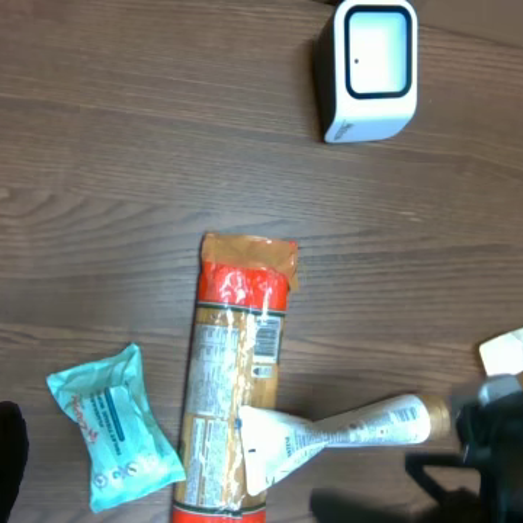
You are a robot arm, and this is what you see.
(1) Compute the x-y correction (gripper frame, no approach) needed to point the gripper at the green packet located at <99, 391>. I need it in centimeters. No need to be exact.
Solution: Left by 15 cm, down by 21 cm.
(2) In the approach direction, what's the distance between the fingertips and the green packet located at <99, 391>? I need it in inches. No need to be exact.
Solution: 10 in.
